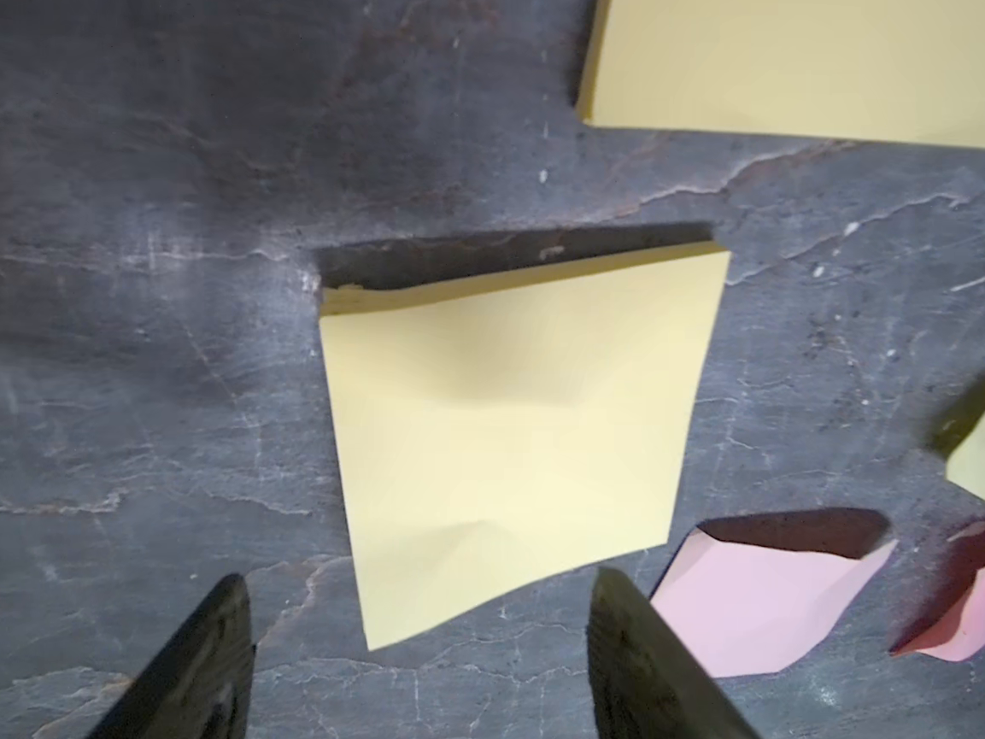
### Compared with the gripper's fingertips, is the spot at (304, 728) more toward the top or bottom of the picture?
The spot at (304, 728) is closer to the bottom edge than the gripper's fingertips.

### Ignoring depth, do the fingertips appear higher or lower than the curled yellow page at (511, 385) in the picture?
In the picture, the fingertips appear lower than the curled yellow page at (511, 385).

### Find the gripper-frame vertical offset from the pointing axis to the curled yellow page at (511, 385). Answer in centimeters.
The gripper should go 2.3 centimeters up.

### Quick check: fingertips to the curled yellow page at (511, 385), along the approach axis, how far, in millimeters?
28 millimeters or so.

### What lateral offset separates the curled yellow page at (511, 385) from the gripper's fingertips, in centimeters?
1.7 centimeters right, more or less.

